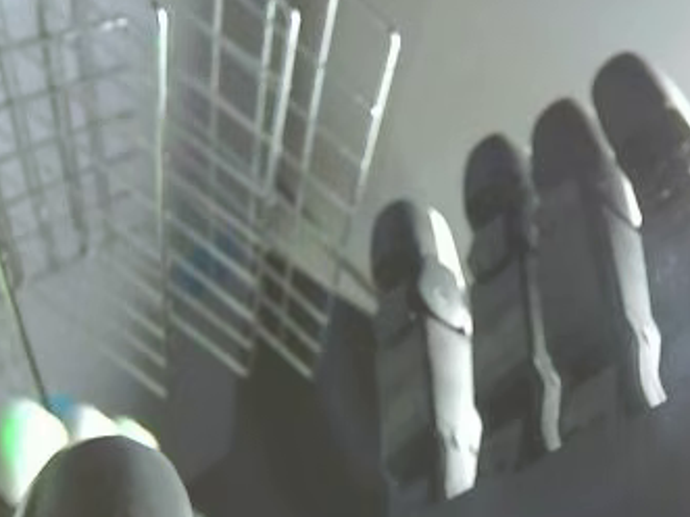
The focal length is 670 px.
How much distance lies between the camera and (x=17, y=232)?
0.41m

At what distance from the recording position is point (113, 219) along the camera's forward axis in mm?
450

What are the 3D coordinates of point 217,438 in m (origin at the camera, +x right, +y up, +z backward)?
(-0.134, -0.194, -0.756)

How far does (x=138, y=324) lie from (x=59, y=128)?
7.69 inches

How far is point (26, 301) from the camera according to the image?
1.454 ft

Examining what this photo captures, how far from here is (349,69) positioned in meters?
0.45

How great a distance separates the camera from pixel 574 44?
14.26 inches

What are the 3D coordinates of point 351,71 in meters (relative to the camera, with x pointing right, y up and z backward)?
(0.006, 0.116, -0.449)

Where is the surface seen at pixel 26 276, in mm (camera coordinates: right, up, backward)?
(-175, -12, -430)

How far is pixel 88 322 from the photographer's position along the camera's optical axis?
1.629 feet

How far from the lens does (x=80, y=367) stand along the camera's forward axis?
0.52 meters

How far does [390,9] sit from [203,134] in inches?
5.32

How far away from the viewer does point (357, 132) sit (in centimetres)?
47.5

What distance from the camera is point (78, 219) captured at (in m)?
0.43

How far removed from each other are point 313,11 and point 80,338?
0.27m

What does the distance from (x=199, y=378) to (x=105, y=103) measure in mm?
323
